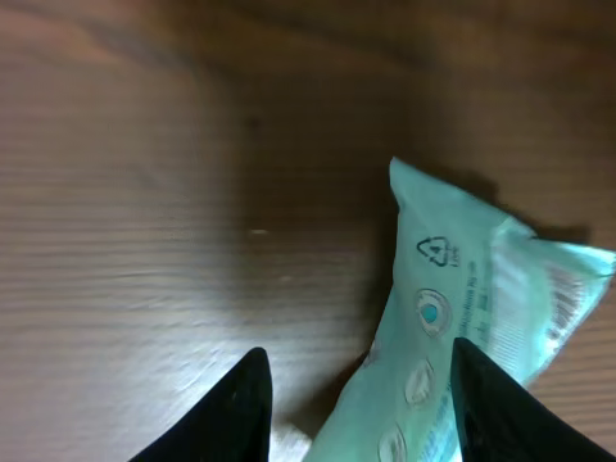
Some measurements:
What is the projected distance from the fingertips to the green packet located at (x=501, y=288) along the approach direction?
About 0.020m.
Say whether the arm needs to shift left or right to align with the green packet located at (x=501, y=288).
Right.
